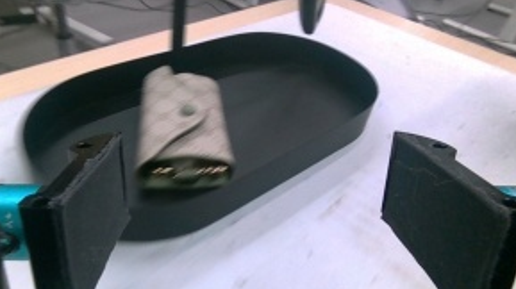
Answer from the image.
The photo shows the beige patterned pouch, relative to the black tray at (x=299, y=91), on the left.
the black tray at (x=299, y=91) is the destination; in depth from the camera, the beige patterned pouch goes farther
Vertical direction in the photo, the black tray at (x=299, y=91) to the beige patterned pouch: down.
